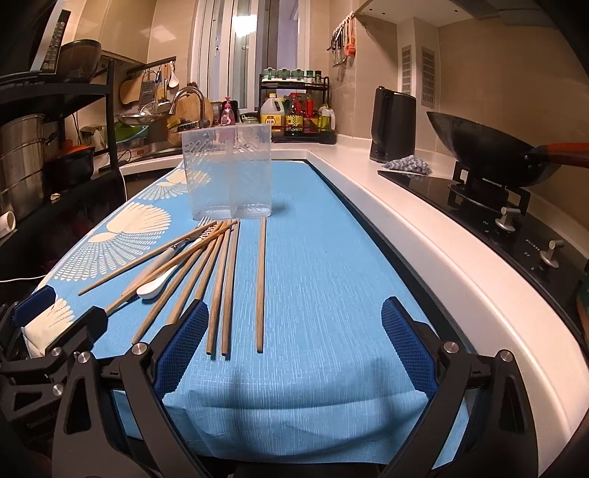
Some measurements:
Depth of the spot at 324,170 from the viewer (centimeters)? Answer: I'd estimate 58.2 cm.
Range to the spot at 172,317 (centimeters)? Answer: Looks like 16.8 cm.
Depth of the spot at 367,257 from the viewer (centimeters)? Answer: The camera is 28.0 cm from the spot at 367,257.
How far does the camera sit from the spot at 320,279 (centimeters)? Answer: About 23.9 cm.
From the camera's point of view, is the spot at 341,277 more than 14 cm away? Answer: yes
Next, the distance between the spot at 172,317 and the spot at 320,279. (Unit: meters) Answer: Just about 0.153 m.
